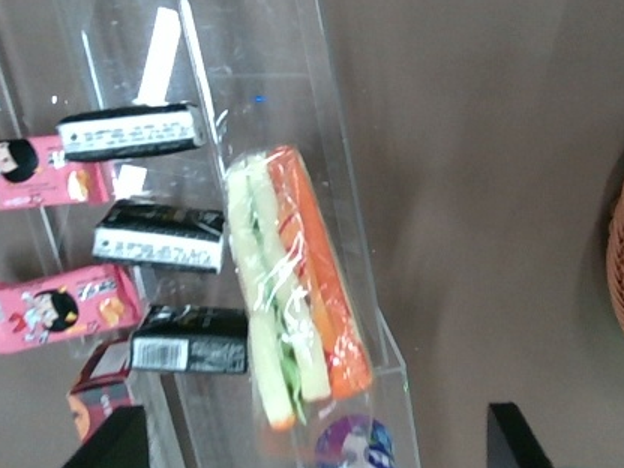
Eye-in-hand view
### Who is nearer to the camera, point [372, 152] or point [528, 441]?
point [528, 441]

### what is distance of point [572, 186] to the camera
[inches] Digits only.
19.6

### Next, the distance between point [572, 186] and point [111, 170]. [inches] Digits only.
15.1

### Tell me if point [443, 422] is farther away than point [111, 170]. Reply YES or NO.
YES

